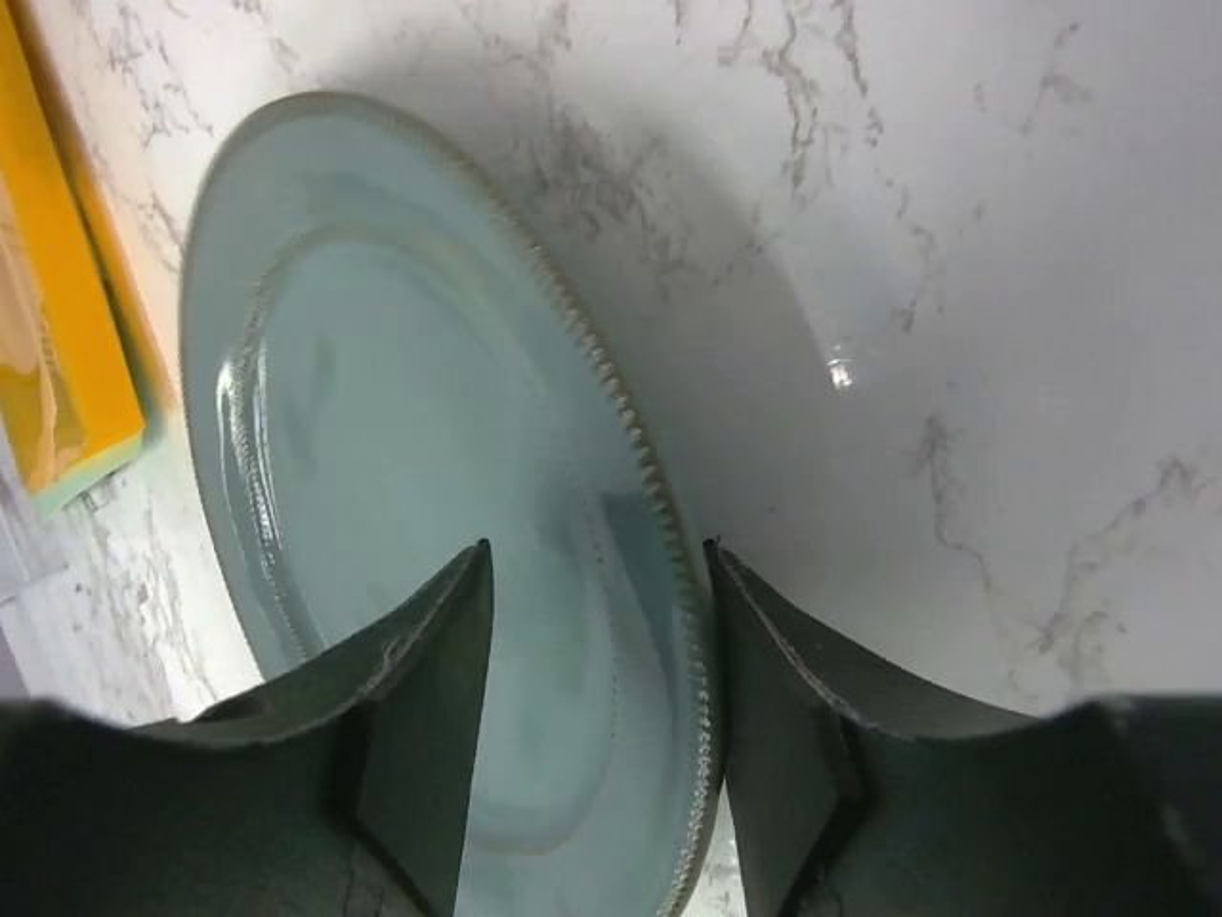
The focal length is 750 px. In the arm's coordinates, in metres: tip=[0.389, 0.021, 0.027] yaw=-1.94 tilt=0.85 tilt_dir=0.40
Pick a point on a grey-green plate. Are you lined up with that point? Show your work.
Grey-green plate: pixel (421, 478)
Where the gripper would land if lowered straight down: (601, 562)
Error right in the image ≈ -0.064 m
Error up in the image ≈ 0.003 m
Image right, in the arm's axes = (cos(yaw), sin(yaw)) = (cos(-1.94), sin(-1.94)) = (-0.361, -0.933)
Image up, in the arm's axes = (-sin(yaw), cos(yaw)) = (0.933, -0.361)
Move = error right × image right + error up × image up = -0.064 × (-0.361, -0.933) + 0.003 × (0.933, -0.361) = (0.026, 0.059) m
New position = tip + move = (0.389, 0.021) + (0.026, 0.059) = (0.415, 0.080) m
Distance to move = √(0.026² + 0.059²) = 0.064 m
Lined up (within 0.02 m)? 0.064 ≥ 0.02, so no
